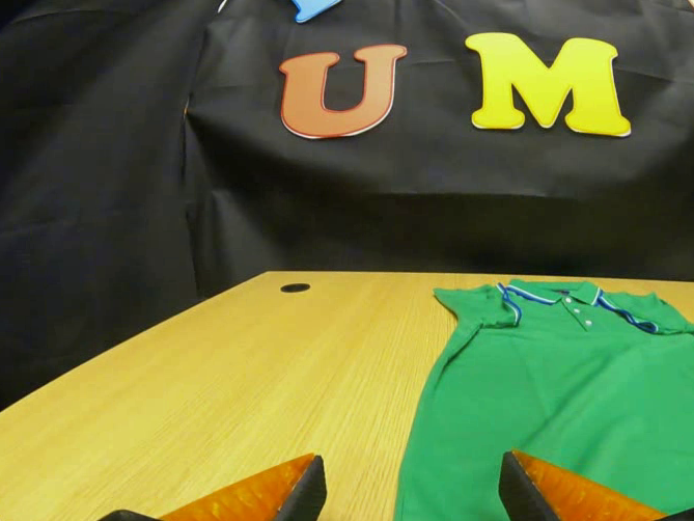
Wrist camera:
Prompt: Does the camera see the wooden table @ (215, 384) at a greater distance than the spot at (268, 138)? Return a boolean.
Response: false

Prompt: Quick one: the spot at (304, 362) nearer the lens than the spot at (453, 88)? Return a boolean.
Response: true

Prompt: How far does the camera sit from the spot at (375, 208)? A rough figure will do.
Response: 71 centimeters

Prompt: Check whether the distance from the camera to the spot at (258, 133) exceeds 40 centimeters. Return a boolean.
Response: true

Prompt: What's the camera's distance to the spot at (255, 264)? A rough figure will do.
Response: 81 centimeters

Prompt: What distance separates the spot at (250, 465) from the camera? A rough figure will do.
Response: 19 centimeters

